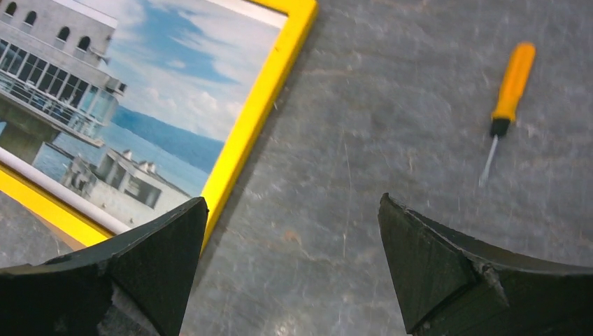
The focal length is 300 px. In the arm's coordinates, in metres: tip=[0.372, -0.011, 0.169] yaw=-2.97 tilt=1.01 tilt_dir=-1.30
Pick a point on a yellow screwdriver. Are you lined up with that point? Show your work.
Yellow screwdriver: at (524, 52)
Where the gripper would land if lowered straight down: (318, 203)
Error right in the picture ≈ 0.191 m
Error up in the picture ≈ 0.138 m
Picture right, in the arm's axes = (cos(yaw), sin(yaw)) = (cos(-2.97), sin(-2.97)) = (-0.985, -0.171)
Picture up, in the arm's axes = (-sin(yaw), cos(yaw)) = (0.171, -0.985)
Move = error right · picture right + error up · picture up = 0.191 · (-0.985, -0.171) + 0.138 · (0.171, -0.985) = (-0.165, -0.169) m
New position = tip + move = (0.372, -0.011) + (-0.165, -0.169) = (0.207, -0.180) m
Length of the move = √((-0.165)² + (-0.169)²) = 0.236 m
Lined up (within 0.02 m)? 0.236 ≥ 0.02, so no
